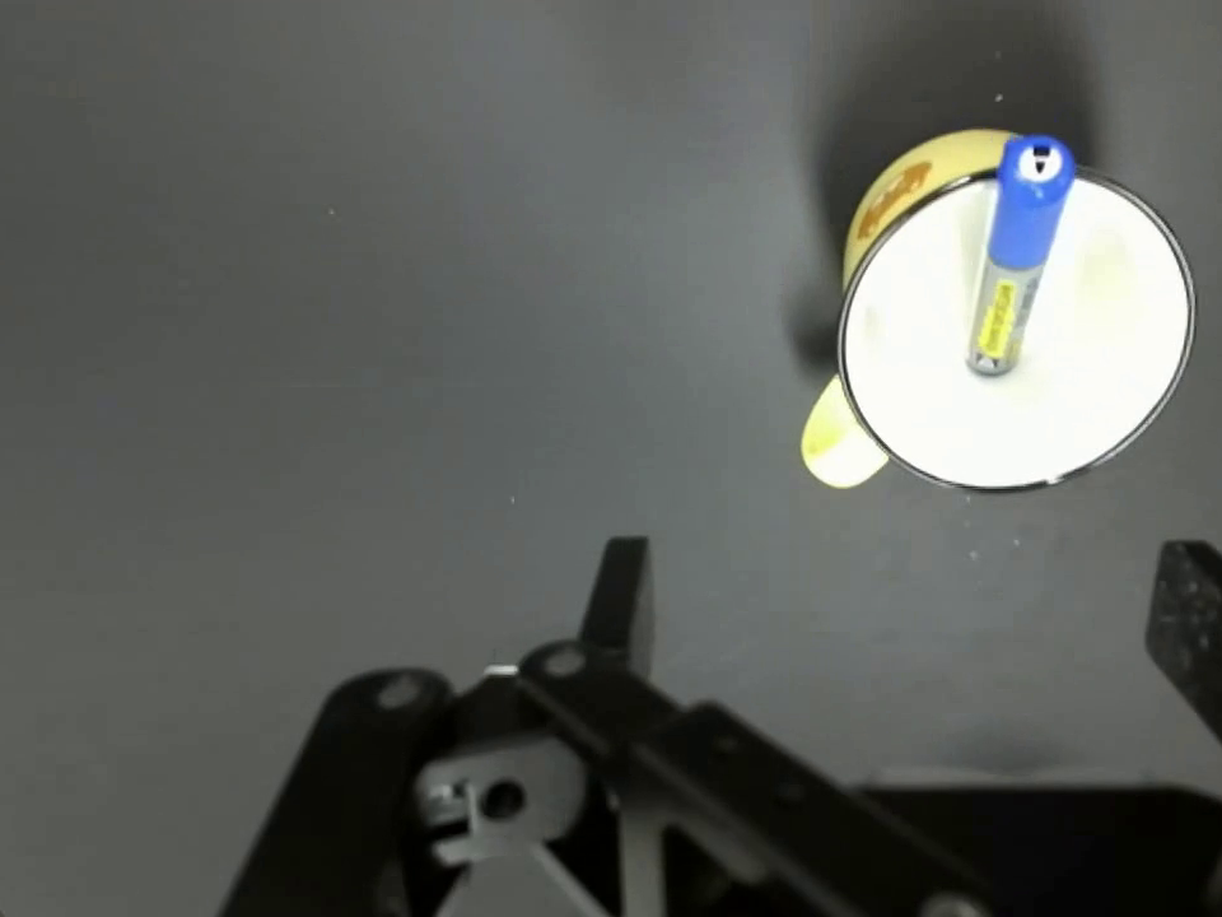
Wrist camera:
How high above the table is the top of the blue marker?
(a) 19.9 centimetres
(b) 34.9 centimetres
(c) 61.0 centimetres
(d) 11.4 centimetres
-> d
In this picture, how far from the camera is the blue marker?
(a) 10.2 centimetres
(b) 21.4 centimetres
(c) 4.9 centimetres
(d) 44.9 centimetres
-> b
